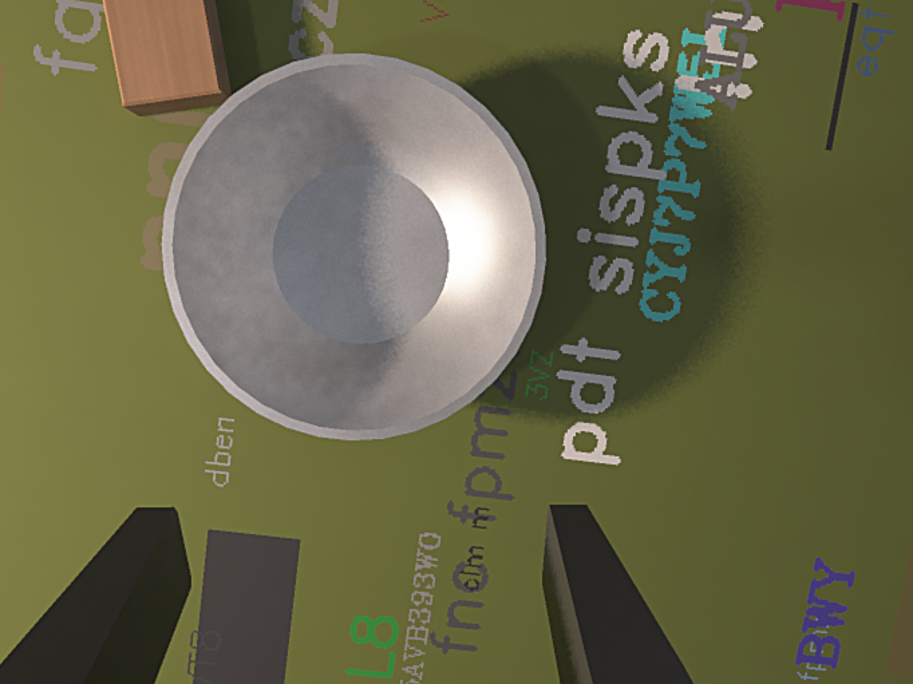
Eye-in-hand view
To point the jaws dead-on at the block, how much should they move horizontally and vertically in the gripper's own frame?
Left: 6.9 centimetres; up: 5.4 centimetres
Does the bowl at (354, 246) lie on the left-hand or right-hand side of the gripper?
Left
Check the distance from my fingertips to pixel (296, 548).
15.7 centimetres
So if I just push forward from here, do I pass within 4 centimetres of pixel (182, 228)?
Nope
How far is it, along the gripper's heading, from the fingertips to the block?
15.4 centimetres
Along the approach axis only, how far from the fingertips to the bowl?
14.7 centimetres
